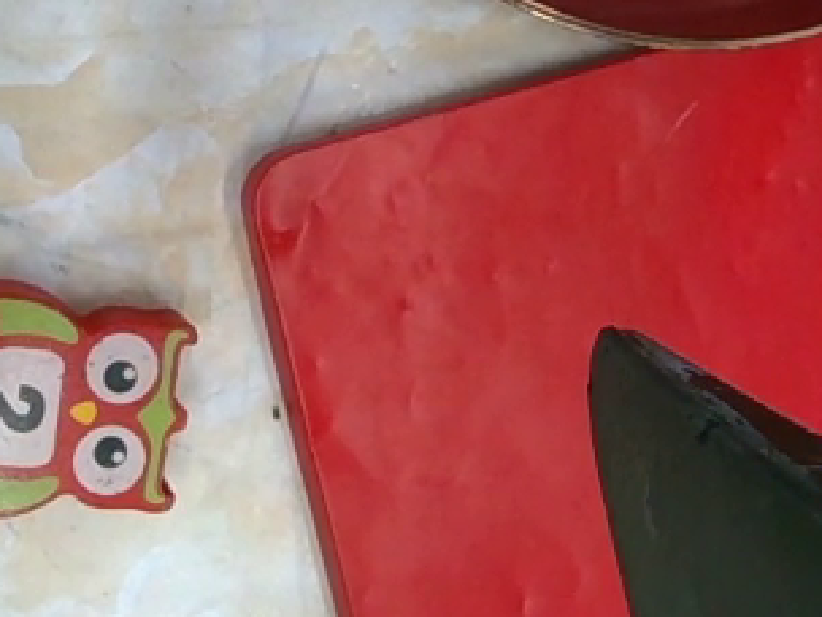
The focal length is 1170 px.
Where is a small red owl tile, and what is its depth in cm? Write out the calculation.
Pixel: (50, 412)
Edge pixels: (51, 299), (51, 499)
Span in pixels = 499 − 299 = 200 px
True span ≈ 4.9 cm
Distance from the camera = focal length × true span / span in pixels = 1170 × 4.9 / 200 = 28.7 cm
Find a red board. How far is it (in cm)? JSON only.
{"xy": [663, 196], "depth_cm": 32.9}
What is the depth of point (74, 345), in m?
0.279
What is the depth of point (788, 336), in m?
0.347
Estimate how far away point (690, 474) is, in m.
0.114
